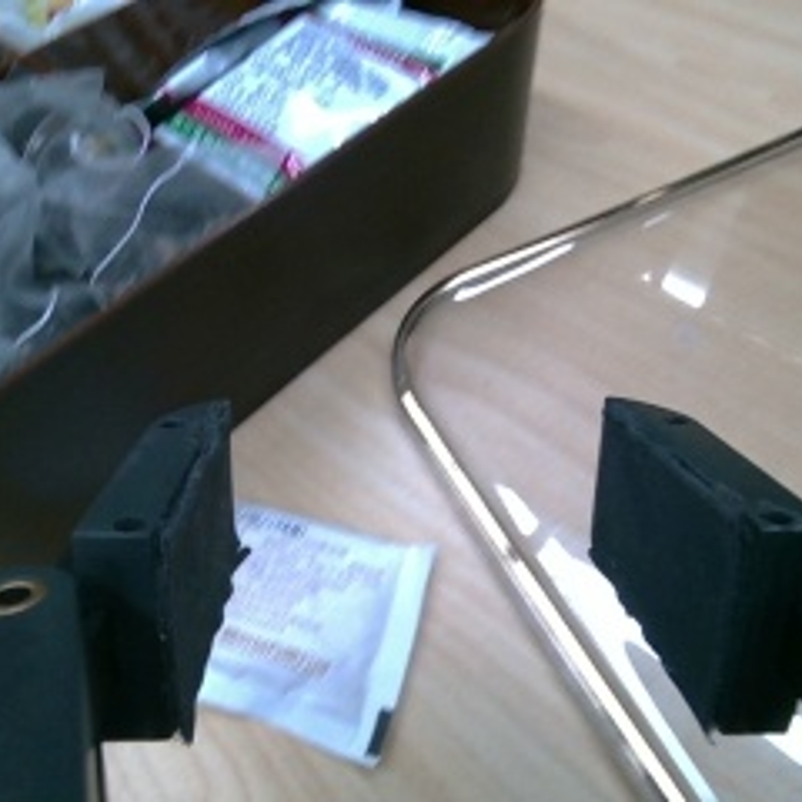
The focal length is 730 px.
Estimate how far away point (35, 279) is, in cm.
17.4
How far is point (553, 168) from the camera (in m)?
0.257
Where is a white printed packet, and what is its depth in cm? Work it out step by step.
Pixel: (309, 666)
Endpoints: (290, 729), (337, 528)
Apparent span = sqrt((337 - 290)**2 + (729 - 528)**2) = 206 px
Actual span ~ 4.6 cm
Depth = focal length * actual span / apparent span = 730 * 4.6 / 206 = 16.3 cm
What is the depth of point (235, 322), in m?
0.174
